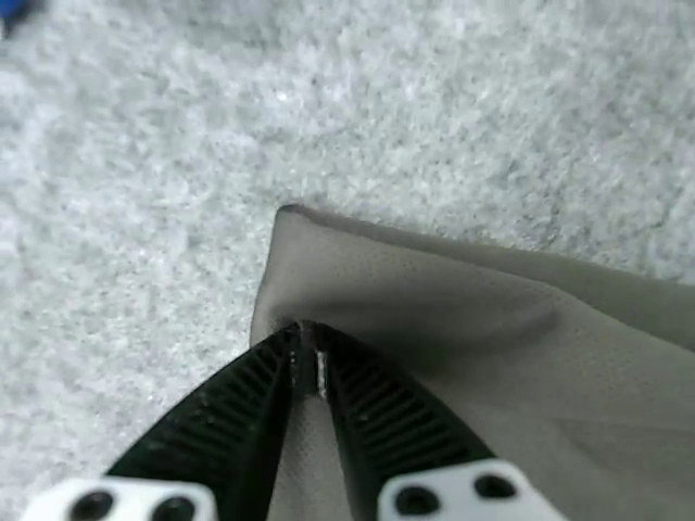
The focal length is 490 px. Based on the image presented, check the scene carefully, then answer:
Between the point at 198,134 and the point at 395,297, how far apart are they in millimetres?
71

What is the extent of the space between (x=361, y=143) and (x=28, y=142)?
9.1cm

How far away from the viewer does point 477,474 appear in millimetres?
78

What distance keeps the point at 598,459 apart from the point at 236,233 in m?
0.126

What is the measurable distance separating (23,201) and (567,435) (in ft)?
0.558

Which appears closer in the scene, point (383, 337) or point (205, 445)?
point (205, 445)

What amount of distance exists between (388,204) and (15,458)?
147mm

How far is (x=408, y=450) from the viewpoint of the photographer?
0.280 feet

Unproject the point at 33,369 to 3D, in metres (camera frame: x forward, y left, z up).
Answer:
(0.155, 0.094, -0.035)

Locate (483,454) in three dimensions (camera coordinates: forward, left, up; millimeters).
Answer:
(85, -26, -34)

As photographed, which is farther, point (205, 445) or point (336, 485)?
point (336, 485)

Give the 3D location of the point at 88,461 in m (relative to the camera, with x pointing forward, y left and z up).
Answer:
(0.164, 0.081, -0.068)

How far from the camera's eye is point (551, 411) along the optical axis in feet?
0.475

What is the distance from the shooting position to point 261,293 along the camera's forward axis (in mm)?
146

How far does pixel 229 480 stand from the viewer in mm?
81

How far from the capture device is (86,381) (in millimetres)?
156

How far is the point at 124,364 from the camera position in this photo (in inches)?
6.11

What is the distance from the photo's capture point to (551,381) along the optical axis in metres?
0.142

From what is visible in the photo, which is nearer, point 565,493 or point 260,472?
point 260,472

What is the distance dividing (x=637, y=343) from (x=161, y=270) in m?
0.137

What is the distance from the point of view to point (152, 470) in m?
0.081
